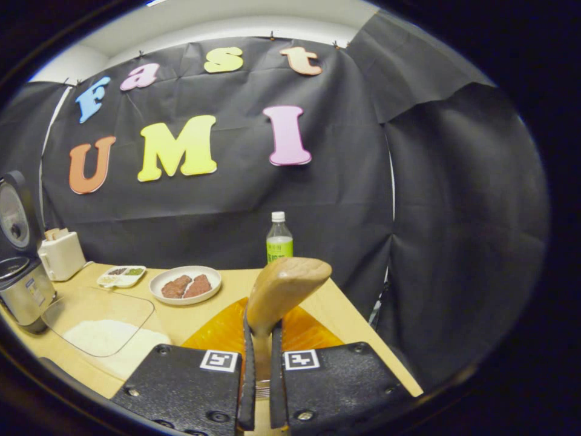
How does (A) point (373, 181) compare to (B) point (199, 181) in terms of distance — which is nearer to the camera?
(B) point (199, 181)

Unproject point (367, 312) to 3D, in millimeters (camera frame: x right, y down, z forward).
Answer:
(440, 558, 875)

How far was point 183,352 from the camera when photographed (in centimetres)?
5.3

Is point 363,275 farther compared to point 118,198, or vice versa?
point 363,275

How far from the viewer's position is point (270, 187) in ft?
2.319

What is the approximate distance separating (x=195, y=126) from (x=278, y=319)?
32.03 inches

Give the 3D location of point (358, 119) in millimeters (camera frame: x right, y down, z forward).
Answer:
(322, -485, 722)

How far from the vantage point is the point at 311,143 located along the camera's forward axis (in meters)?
0.711

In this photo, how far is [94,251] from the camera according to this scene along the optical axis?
1.719ft

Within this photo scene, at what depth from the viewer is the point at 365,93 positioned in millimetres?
697

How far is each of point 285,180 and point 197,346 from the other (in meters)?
0.689

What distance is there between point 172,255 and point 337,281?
27.29 inches

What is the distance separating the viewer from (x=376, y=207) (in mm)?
762

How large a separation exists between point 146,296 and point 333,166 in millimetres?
799

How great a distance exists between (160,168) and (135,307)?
0.597 meters

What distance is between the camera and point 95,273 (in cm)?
39.7

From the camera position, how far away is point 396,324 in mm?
715

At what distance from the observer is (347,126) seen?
0.724 metres

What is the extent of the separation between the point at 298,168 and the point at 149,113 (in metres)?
0.721

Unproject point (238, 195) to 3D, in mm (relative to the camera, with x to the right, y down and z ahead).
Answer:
(-187, -92, 691)

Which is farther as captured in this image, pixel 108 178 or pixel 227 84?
pixel 227 84
